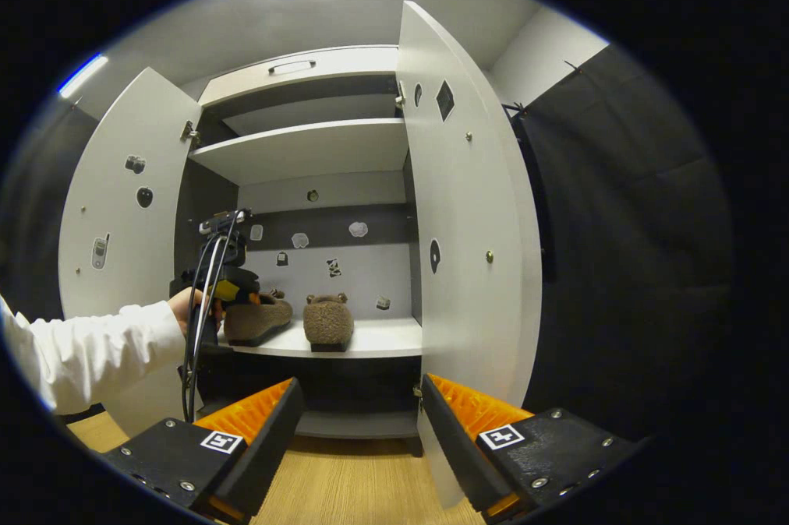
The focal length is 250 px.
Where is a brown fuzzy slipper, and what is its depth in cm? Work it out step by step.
Position in the image: (327, 315)
Edges: (303, 322), (353, 322)
Apparent size = 353 − 303 = 50 px
True size ≈ 7.9 cm
Distance from the camera = focal length × true size ÷ apparent size = 250 × 7.9 ÷ 50 = 39.5 cm
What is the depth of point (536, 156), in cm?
70.5
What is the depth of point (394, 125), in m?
0.43
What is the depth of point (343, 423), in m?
0.39
